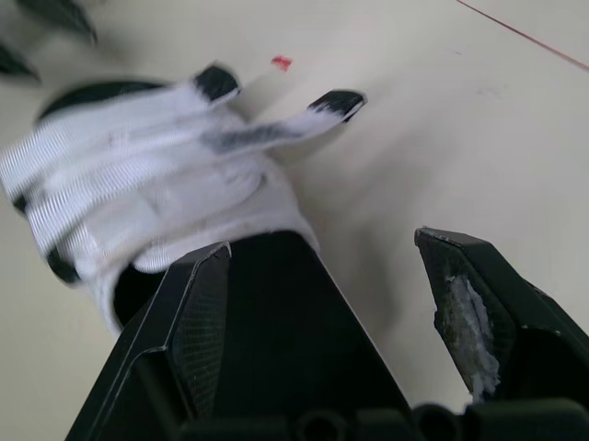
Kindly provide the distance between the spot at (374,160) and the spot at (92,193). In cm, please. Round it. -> 14 cm
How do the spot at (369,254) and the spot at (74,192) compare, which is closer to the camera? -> the spot at (74,192)
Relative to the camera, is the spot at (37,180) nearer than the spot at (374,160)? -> yes
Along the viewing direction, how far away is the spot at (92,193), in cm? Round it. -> 12 cm
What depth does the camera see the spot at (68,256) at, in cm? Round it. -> 12 cm
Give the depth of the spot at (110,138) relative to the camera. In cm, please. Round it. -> 14 cm
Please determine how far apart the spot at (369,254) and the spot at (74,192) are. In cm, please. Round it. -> 13 cm
